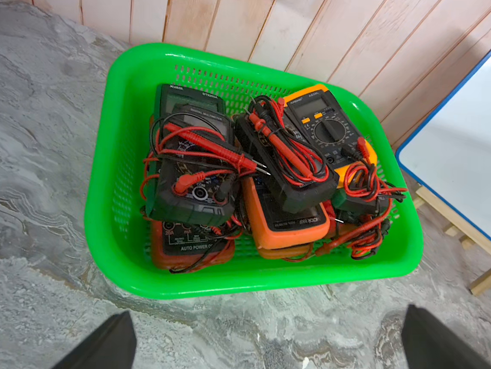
Operator: How far sideways must you move the gripper to be aligned with the orange multimeter located at <280, 230>?
Robot: Right by 1cm
Operator: What vertical correction in the tool frame aligns the tool tip with the green basket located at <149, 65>?
Robot: Up by 3cm
Operator: Tell me the distance from the viewpoint to the green basket.
Robot: Approximately 33cm
Operator: How much approach distance remains between the fingertips and the orange multimeter located at <280, 230>?
Robot: Approximately 15cm
